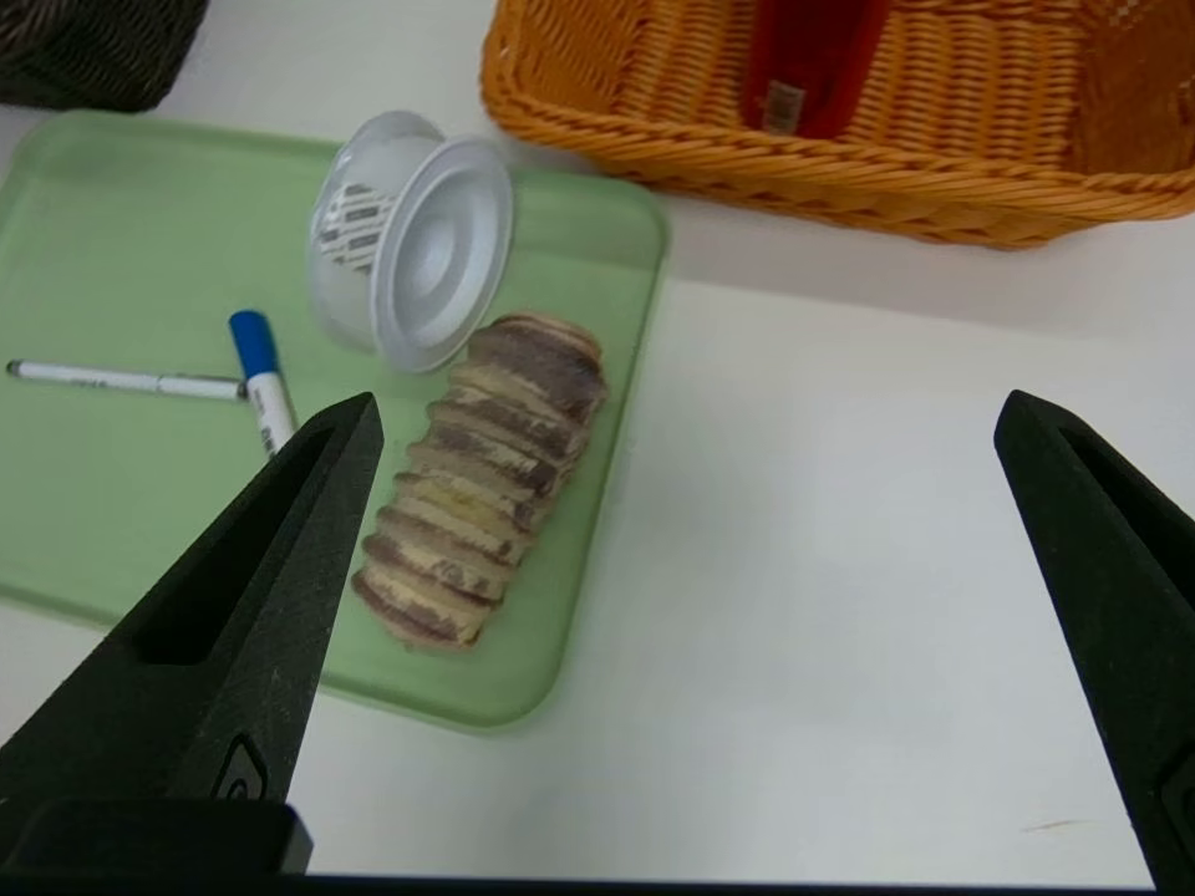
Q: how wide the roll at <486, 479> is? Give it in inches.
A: Best guess: 2.6 inches.
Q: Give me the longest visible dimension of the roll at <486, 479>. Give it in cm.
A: I'd guess 15.1 centimeters.
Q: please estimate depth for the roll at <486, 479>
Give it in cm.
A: Around 33.2 centimeters.
